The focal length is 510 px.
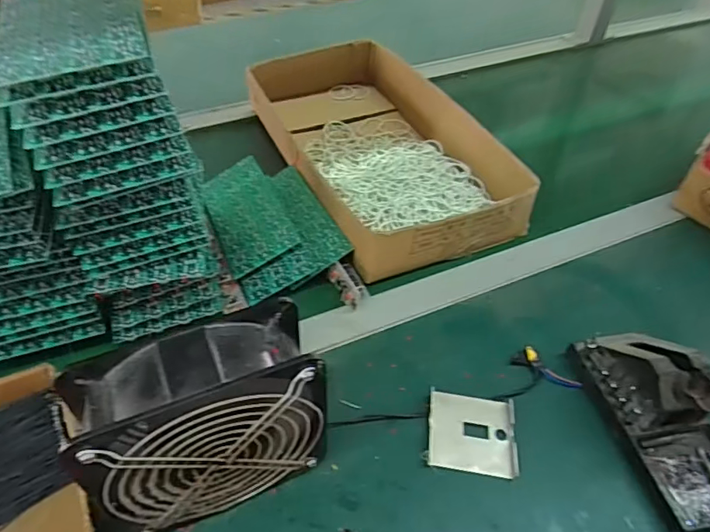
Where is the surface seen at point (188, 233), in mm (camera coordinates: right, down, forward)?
(-147, -29, 438)

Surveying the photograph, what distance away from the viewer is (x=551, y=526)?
383mm

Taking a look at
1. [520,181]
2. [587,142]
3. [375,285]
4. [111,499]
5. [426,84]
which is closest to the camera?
[111,499]

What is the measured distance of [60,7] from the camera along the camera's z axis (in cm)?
39.8

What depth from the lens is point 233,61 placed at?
2.928 ft

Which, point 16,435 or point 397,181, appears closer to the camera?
point 16,435

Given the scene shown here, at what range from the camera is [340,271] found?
1.741ft

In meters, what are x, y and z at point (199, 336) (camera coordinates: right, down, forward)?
(-0.094, 0.042, 0.299)

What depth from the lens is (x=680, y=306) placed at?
55.5cm

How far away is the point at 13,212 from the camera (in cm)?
36.9

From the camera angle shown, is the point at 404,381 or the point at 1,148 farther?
the point at 404,381

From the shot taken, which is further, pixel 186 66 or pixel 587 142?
pixel 587 142

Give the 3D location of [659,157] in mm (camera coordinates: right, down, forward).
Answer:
(682, -245, 1177)

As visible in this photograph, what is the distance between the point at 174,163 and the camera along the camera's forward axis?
1.279ft

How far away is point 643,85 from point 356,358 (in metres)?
1.065

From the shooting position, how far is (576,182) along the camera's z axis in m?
1.399

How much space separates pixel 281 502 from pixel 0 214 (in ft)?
0.984

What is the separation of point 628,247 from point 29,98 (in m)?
0.612

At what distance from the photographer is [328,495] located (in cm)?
38.4

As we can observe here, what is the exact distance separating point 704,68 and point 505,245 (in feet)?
2.601

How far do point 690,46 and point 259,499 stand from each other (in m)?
1.206

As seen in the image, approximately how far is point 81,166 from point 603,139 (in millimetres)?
1261

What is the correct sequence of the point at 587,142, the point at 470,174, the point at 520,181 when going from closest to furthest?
the point at 520,181
the point at 470,174
the point at 587,142
